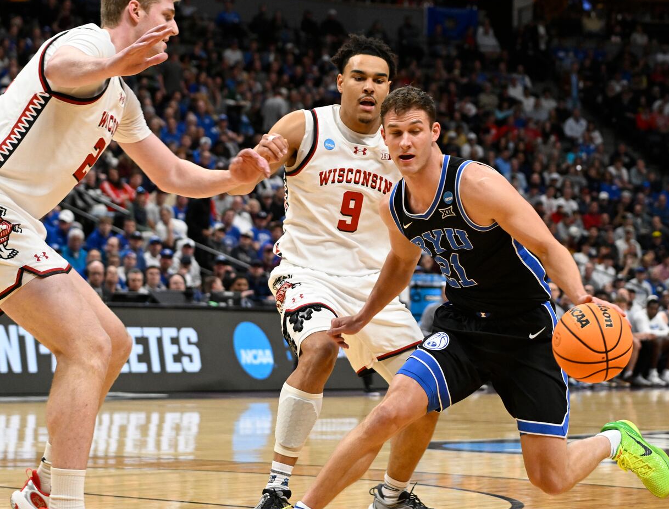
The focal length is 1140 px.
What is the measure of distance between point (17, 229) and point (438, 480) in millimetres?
3670

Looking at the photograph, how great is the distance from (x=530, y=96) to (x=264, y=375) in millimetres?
17689

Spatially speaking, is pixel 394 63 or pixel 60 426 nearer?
pixel 60 426

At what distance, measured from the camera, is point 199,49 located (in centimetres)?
2616

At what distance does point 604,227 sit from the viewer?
25960 mm

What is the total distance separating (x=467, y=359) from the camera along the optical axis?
537 cm

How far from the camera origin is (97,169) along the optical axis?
753 inches

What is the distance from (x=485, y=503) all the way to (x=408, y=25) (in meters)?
26.9

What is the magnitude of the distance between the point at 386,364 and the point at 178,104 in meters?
17.8

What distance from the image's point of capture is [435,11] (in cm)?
3408

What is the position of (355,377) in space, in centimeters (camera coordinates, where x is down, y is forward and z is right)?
(186, 1730, 32)

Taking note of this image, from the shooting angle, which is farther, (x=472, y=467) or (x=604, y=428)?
(x=472, y=467)

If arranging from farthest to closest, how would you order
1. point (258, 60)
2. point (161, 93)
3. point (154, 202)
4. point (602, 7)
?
point (602, 7) → point (258, 60) → point (161, 93) → point (154, 202)

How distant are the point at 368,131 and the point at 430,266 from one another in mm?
13623

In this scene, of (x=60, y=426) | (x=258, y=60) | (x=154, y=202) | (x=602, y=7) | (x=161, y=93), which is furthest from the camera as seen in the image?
(x=602, y=7)

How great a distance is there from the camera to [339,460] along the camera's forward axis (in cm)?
488

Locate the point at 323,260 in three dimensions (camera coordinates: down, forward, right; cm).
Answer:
(3, 633, -6)

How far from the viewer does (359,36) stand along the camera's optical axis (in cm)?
663

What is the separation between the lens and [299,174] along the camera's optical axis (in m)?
6.41

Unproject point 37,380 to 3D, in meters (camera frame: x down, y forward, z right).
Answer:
(1.55, 14.01, -3.65)

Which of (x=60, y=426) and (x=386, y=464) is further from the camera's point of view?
(x=386, y=464)

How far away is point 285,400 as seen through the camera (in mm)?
5840

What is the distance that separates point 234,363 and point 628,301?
335 inches
